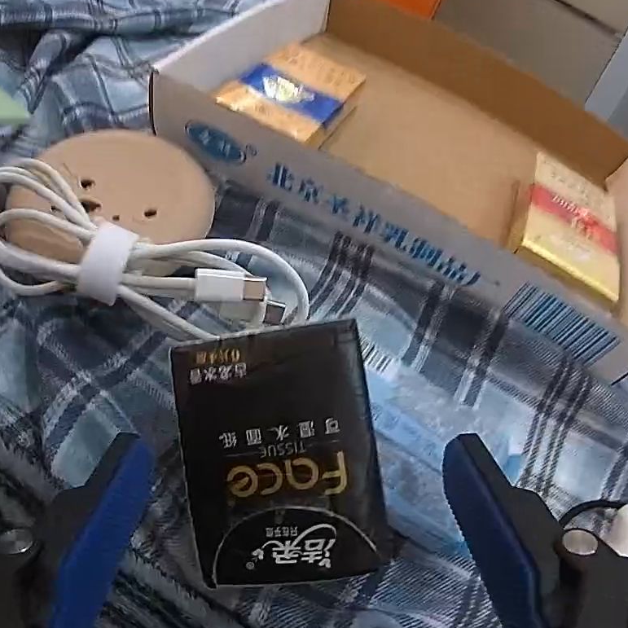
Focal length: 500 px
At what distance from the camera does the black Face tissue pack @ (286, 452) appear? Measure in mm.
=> 115 mm or so.
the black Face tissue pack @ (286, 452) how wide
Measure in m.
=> Best guess: 0.047 m.
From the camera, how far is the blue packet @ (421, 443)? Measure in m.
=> About 0.137 m.
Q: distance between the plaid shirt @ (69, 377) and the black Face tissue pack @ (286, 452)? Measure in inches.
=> Approximately 2.8 in.
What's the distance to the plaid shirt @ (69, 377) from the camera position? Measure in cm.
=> Approximately 13.7 cm.
